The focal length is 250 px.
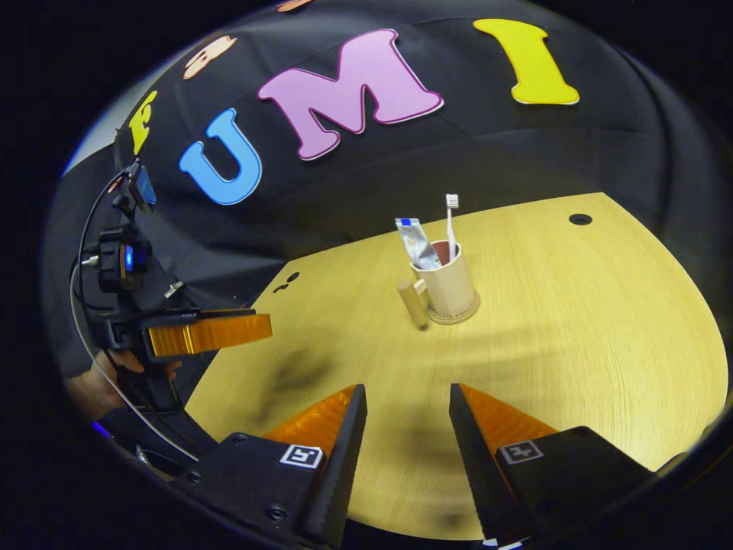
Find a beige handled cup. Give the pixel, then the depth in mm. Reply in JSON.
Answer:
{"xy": [449, 286], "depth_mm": 324}

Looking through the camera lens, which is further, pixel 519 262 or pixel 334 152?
pixel 334 152

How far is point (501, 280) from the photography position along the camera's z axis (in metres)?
0.366

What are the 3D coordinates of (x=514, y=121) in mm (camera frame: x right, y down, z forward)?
(293, -372, 345)

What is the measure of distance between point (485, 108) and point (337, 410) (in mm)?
583

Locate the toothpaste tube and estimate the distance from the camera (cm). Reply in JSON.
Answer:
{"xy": [415, 243], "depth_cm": 32.8}

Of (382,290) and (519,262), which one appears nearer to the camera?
(519,262)

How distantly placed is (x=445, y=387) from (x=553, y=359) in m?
0.144

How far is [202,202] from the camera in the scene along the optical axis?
2.176ft

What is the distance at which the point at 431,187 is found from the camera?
547mm

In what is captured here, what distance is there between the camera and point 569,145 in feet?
1.072

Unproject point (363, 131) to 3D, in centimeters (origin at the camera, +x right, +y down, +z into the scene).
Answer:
(-1.7, -36.0, 45.8)

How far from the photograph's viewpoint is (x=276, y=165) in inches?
21.90

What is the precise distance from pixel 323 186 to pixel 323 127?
7.08 inches

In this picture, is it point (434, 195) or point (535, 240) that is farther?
point (434, 195)

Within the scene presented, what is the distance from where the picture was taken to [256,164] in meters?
0.554

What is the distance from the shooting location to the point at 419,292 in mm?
333

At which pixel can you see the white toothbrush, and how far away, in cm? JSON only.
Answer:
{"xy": [451, 241], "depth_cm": 33.1}

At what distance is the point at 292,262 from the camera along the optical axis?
90.0 cm

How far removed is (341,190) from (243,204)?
33.2cm
